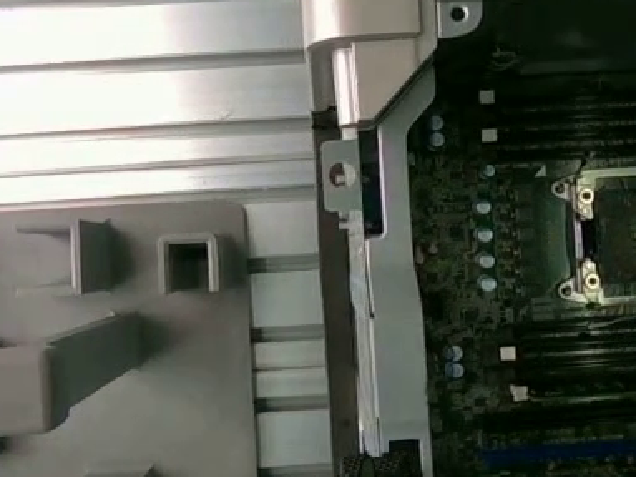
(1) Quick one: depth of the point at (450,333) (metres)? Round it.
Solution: I'd say 0.36 m.
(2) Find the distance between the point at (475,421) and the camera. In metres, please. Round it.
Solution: About 0.36 m from the camera.
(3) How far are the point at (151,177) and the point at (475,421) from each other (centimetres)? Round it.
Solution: They're about 23 cm apart.
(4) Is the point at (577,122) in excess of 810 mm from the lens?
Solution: No
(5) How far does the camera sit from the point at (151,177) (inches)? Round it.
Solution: I'd estimate 15 in.
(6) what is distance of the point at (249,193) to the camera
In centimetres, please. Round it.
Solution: Maybe 38 cm.
